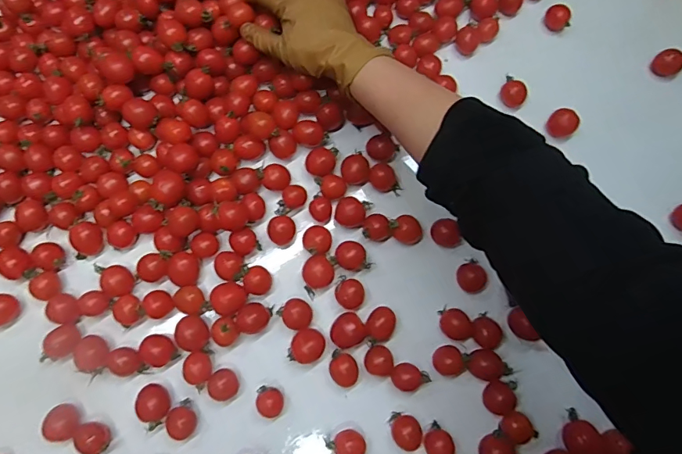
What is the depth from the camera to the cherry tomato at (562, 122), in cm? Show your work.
Opposite edges: (545, 124), (580, 124)
True span parallel to the image plane ≈ 3.7 cm
Span in pixels = 580 − 545 = 35 px
Focal length ≈ 440 px
Depth = focal length × true span ÷ span in pixels = 440 × 3.7 ÷ 35 = 46.5 cm
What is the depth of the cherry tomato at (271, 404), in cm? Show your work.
Opposite edges: (269, 386), (269, 419)
True span parallel to the image plane ≈ 3.0 cm
Span in pixels = 419 − 386 = 33 px
Depth = focal length × true span ÷ span in pixels = 440 × 3.0 ÷ 33 = 40.0 cm
